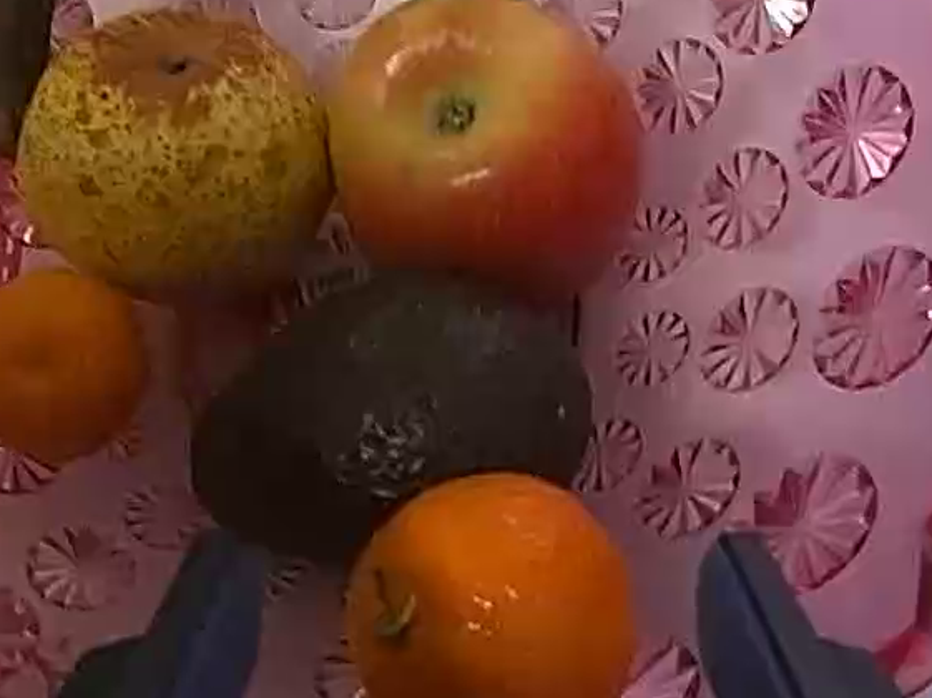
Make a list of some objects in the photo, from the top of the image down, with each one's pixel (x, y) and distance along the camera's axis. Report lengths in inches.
yellow brown pear: [168, 153], 7.7 in
dark avocado: [391, 388], 6.7 in

